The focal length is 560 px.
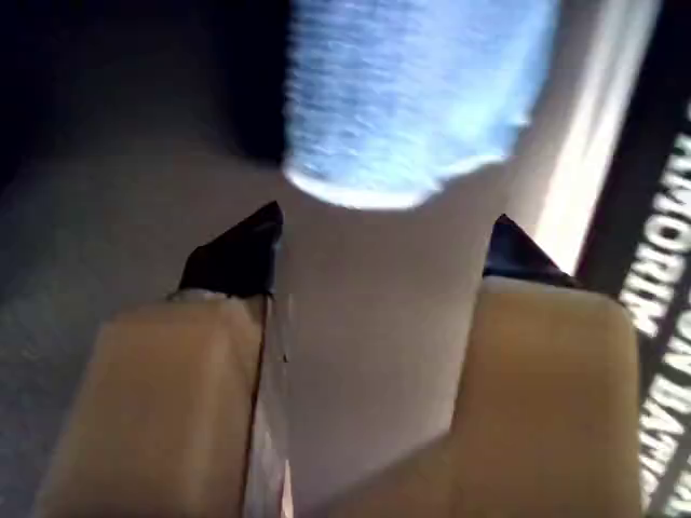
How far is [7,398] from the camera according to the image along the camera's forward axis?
147 millimetres
